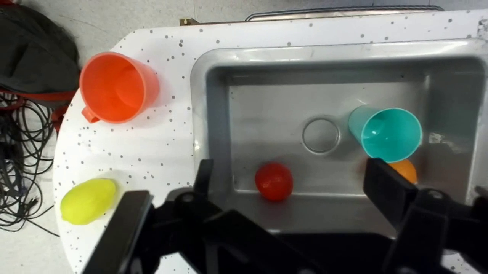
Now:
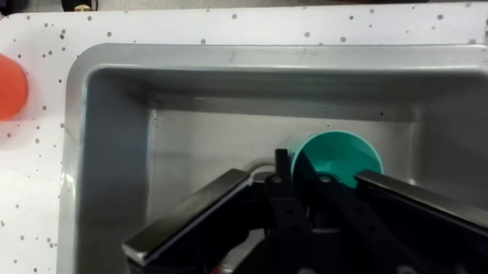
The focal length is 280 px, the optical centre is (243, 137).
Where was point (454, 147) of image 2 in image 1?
[453, 100]
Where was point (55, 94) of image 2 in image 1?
[180, 87]
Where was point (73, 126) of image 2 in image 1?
[198, 108]
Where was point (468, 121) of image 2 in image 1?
[463, 84]
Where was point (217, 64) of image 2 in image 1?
[299, 58]
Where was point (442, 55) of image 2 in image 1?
[450, 45]
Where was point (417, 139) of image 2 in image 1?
[427, 94]
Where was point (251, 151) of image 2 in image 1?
[308, 111]
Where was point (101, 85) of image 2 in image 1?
[208, 77]
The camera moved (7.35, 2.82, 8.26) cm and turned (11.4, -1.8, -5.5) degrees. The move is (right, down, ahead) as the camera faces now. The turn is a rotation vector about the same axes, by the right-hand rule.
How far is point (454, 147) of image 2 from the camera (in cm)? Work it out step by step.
In image 1: (453, 100)
Lens distortion: small
Corrected for the turn = (453, 100) rotated by (-11.4, 1.8, 5.5) degrees = (467, 177)
Shift in y = 177 - 147 = 30 px
Pixels from centre = 177 - 137 = 40 px
Depth = (focal length * move down - pixels from centre * move ahead) / shift = (280 * 2.82 - 40 * 8.26) / 30 = (789.6 - 330.4) / 30 = 459.2 / 30 = 15.3 cm
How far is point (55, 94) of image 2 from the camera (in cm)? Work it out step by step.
In image 1: (180, 87)
Lens distortion: small
Corrected for the turn = (180, 87) rotated by (-11.4, 1.8, 5.5) degrees = (193, 138)
Shift in x = 193 - 55 = 138 px
Pixels from centre = 193 - 243 = -50 px
Depth = (focal length * move right - pixels from centre * move ahead) / shift = (280 * 7.35 - (-50) * 8.26) / 138 = (2058 - (-413)) / 138 = 2471 / 138 = 17.9 cm
